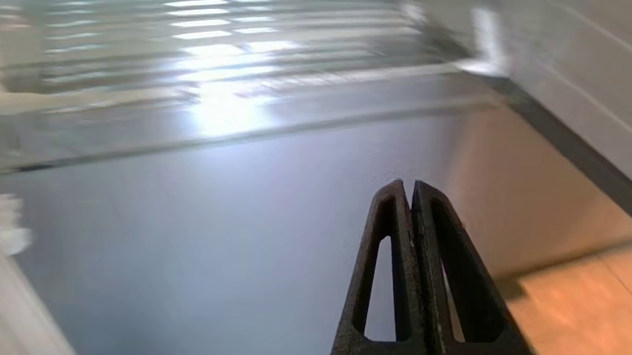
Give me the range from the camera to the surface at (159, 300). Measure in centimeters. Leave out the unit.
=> 72.1
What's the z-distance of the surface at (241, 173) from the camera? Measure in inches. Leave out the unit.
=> 24.3
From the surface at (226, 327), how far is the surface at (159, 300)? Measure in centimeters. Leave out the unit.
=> 14.5
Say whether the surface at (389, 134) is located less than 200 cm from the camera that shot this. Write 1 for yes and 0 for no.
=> 1
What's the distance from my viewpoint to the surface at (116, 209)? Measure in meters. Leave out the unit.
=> 0.596
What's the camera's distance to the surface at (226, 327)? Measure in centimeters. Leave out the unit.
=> 81.8
